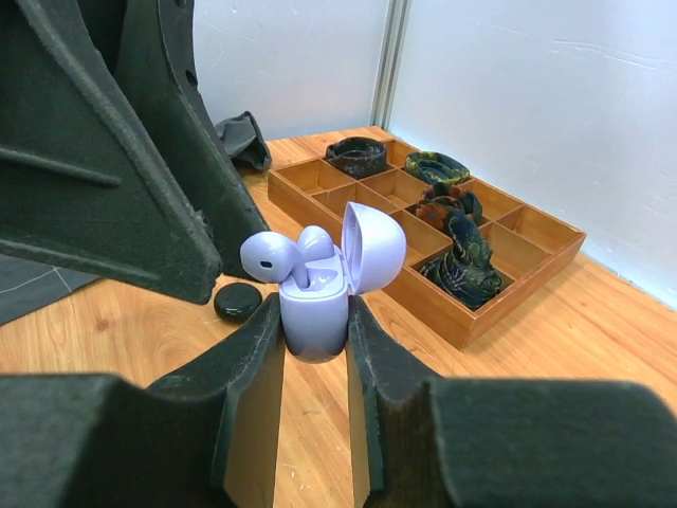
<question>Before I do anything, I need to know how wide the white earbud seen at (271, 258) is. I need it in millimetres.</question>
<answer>18 millimeters</answer>
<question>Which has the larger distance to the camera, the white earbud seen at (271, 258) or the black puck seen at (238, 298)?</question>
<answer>the black puck</answer>
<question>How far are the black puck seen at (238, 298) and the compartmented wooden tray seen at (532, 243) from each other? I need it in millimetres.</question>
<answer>352 millimeters</answer>
